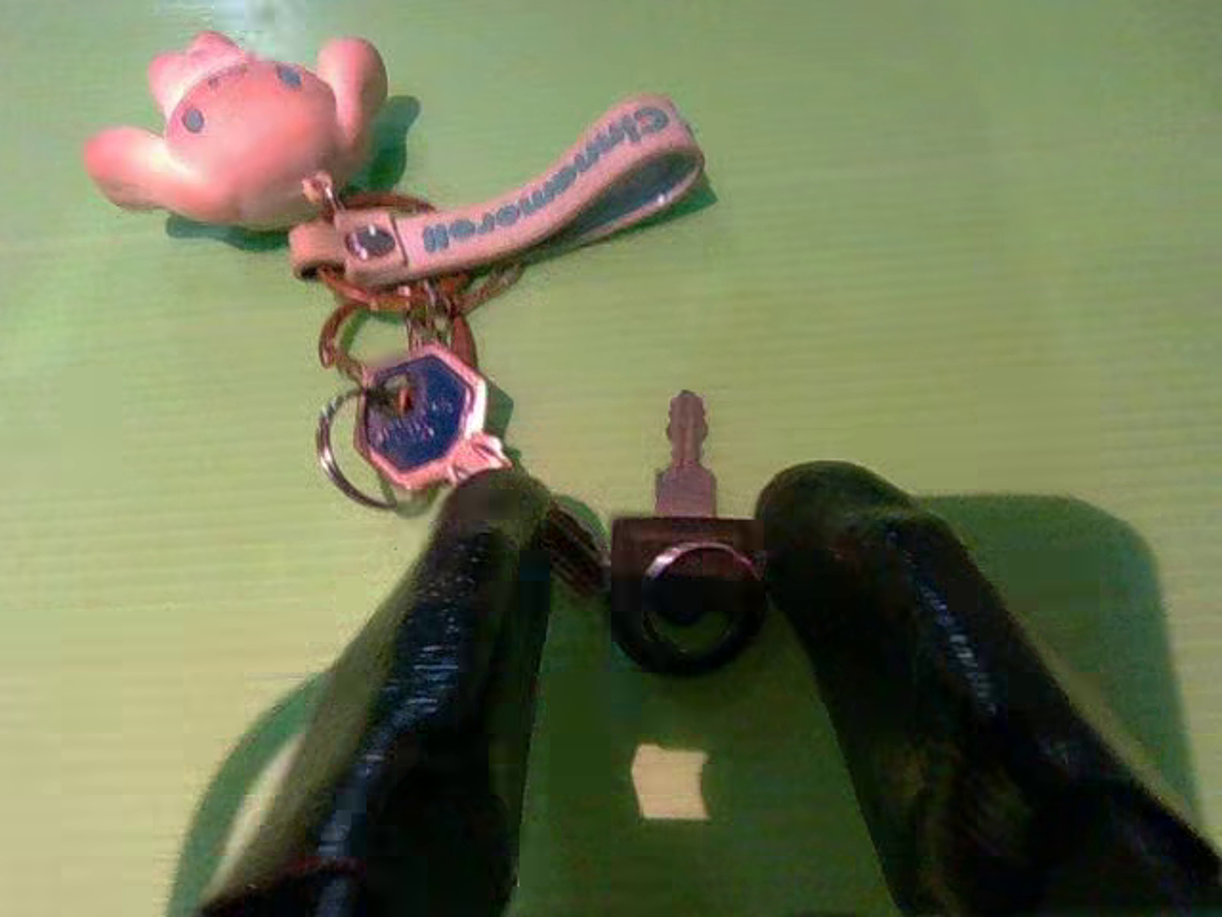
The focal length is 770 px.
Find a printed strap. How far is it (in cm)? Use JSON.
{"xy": [522, 226], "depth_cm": 13.2}
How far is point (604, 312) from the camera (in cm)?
13.3
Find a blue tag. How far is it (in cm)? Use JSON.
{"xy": [415, 417], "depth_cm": 12.1}
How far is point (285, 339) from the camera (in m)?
0.136
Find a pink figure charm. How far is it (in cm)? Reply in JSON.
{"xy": [245, 117], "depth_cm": 12.9}
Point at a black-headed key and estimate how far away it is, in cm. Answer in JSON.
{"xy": [682, 572], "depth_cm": 10.6}
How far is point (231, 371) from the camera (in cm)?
13.4
